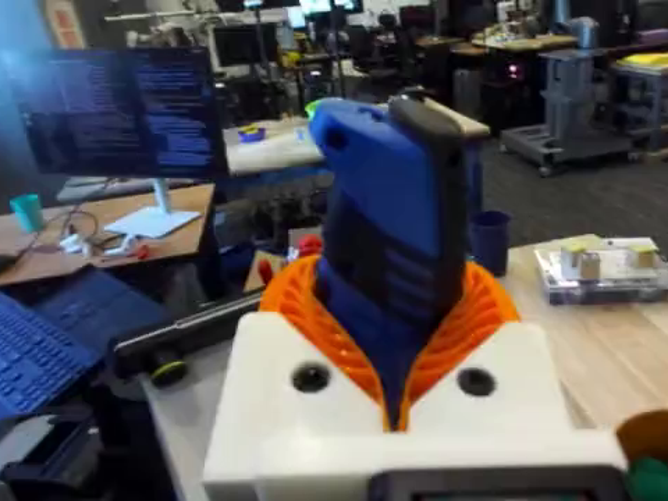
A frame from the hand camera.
depth to pixel (25, 284): 1.35 metres
depth to pixel (128, 215): 1.69 metres
depth to pixel (614, 160): 3.64 metres
depth to pixel (600, 213): 2.81 metres
depth to pixel (608, 409): 0.57 metres
depth to pixel (537, 201): 3.07 metres
pixel (579, 181) observed depth: 3.31 metres
